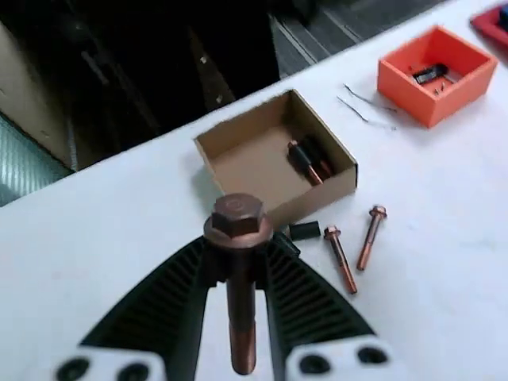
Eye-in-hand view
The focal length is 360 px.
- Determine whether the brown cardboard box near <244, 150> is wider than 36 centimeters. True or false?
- False.
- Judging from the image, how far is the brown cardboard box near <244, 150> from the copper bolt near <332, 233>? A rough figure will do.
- About 18 centimeters.
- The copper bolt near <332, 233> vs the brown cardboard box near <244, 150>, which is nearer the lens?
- The copper bolt.
